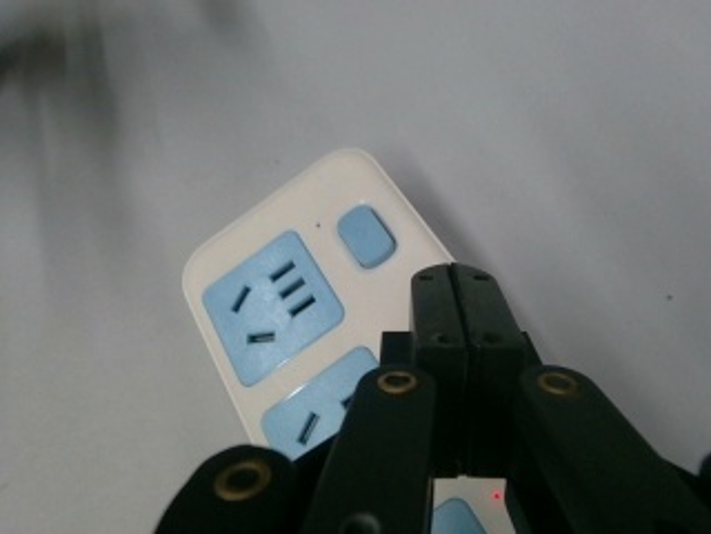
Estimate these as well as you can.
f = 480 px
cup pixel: no cup in this image
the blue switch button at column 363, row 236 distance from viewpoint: 13.4 centimetres
